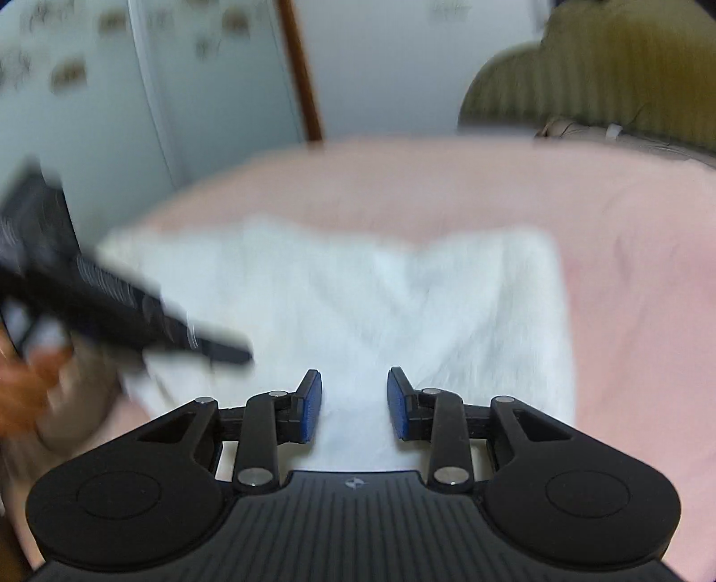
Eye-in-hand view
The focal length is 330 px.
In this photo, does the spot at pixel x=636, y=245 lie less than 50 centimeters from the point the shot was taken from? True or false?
True
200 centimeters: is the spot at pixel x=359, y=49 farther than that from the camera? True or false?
False
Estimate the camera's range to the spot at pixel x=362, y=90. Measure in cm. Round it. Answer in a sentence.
The spot at pixel x=362, y=90 has a depth from the camera of 137 centimeters.
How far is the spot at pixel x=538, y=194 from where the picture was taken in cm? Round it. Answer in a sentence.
The distance from the camera to the spot at pixel x=538, y=194 comes out to 44 centimeters.
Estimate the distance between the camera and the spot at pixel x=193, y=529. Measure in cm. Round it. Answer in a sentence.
From the lens, the spot at pixel x=193, y=529 is about 4 centimeters away.
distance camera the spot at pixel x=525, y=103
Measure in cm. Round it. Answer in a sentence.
From the viewpoint of this photo, the spot at pixel x=525, y=103 is 106 centimeters away.
